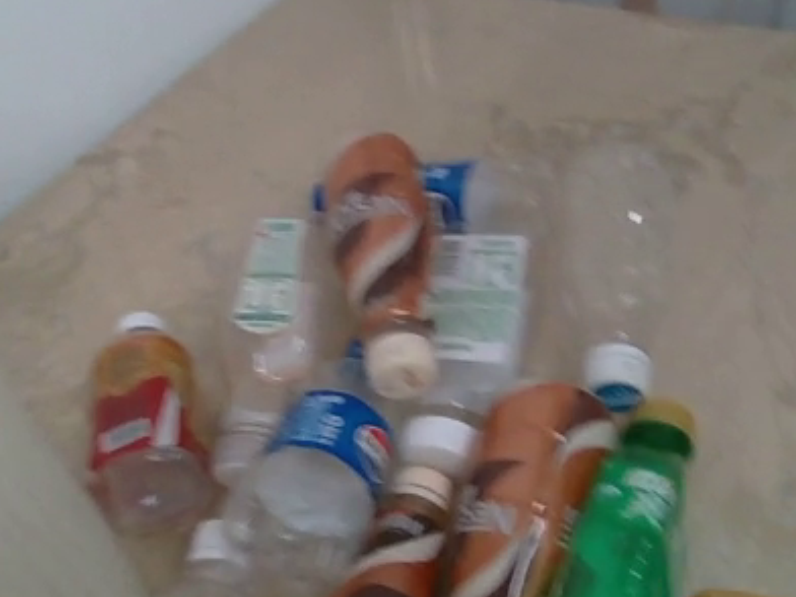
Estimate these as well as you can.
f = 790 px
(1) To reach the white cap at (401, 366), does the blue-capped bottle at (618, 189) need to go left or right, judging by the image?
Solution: left
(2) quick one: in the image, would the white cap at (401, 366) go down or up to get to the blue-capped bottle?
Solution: up
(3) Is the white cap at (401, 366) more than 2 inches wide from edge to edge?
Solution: no
